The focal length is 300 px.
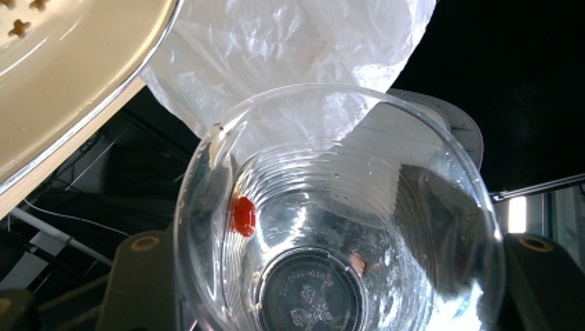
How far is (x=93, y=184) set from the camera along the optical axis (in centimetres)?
192.3

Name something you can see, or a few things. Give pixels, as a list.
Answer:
- bag [290,47]
- cup [414,228]

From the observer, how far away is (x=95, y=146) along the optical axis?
189.6 centimetres

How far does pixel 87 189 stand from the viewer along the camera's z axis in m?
1.91

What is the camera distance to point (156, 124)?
65.87 inches

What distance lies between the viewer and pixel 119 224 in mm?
1653
